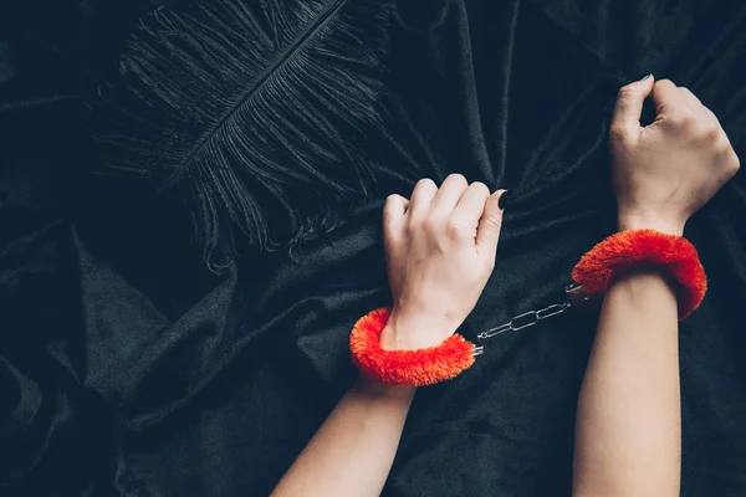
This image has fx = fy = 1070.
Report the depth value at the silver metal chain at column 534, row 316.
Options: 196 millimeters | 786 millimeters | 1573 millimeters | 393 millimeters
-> 786 millimeters
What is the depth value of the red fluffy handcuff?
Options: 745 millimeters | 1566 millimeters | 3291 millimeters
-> 745 millimeters
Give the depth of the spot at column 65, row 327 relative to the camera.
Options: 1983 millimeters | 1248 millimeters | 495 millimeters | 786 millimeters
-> 786 millimeters
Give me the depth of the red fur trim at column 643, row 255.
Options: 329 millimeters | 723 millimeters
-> 723 millimeters
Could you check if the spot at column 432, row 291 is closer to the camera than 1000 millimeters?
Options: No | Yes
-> Yes
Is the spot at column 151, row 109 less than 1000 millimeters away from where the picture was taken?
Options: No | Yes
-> Yes
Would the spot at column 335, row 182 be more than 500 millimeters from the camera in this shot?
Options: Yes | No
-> Yes
